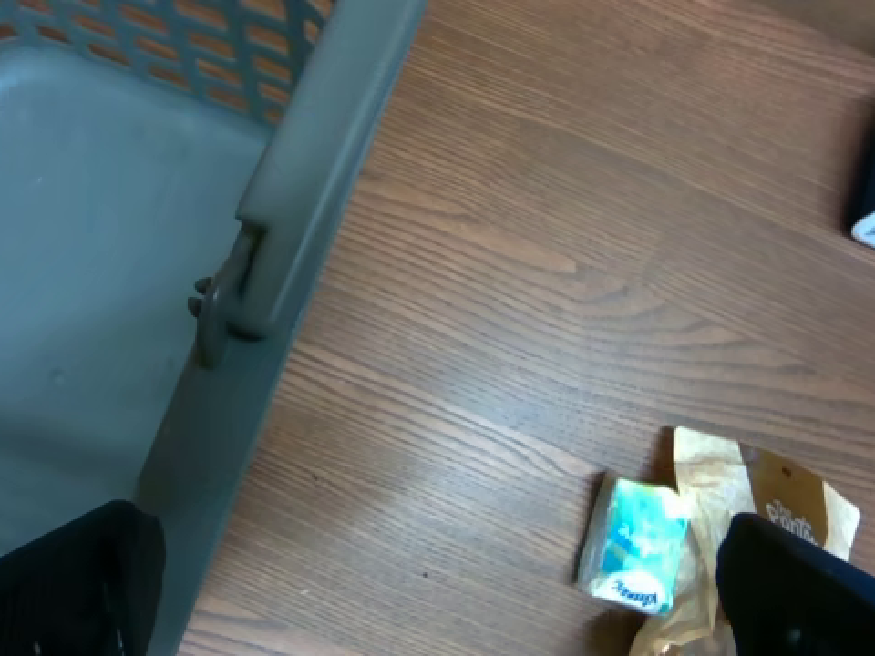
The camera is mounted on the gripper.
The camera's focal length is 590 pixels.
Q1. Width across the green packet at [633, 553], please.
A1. 0.055 metres.

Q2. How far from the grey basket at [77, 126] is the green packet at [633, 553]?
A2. 0.437 metres.

